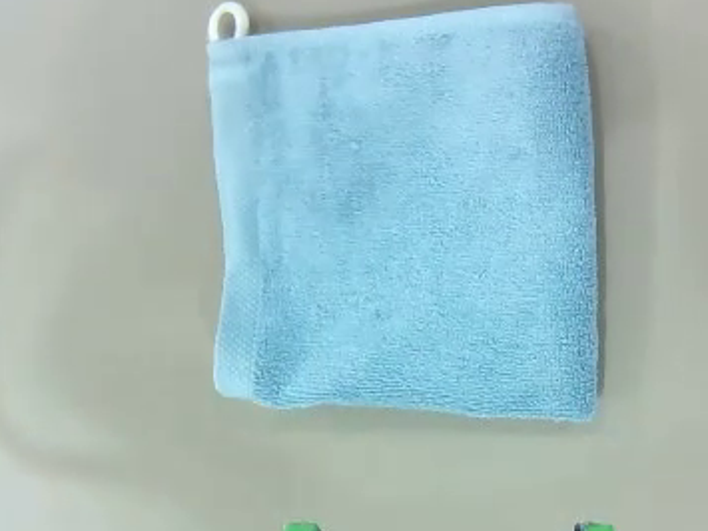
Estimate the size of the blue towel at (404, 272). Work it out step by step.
True span ~ 17.7 cm
Edge pixels: (398, 20), (408, 409)
Apparent span = sqrt((408 - 398)**2 + (409 - 20)**2) = 389 px
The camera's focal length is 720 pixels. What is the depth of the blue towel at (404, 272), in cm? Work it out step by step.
Distance = focal length * true span / apparent span = 720 * 17.7 / 389 = 32.8 cm
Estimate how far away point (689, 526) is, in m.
0.32
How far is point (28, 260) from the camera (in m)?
0.40
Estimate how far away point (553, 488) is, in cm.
33.6
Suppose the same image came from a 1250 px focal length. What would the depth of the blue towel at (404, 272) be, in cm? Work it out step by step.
Distance = focal length * true span / apparent span = 1250 * 17.7 / 389 = 56.9 cm
